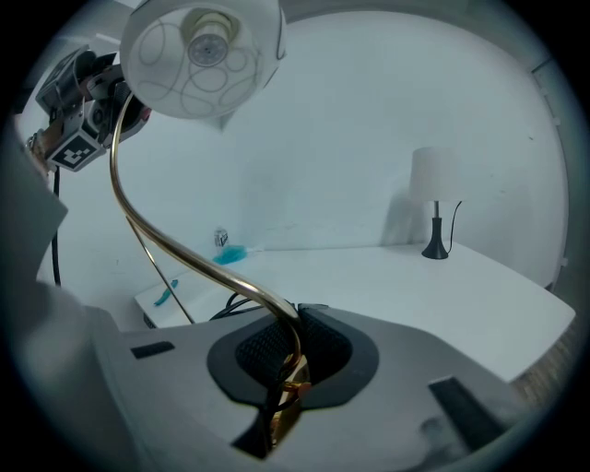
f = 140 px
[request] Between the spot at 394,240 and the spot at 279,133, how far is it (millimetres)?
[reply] 768 millimetres
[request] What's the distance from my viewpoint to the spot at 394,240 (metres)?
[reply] 0.560 metres
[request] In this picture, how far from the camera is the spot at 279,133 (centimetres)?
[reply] 62.2 centimetres
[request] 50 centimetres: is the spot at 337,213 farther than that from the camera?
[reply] yes
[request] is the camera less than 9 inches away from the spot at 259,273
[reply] no
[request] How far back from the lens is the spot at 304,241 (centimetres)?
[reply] 70.3 centimetres
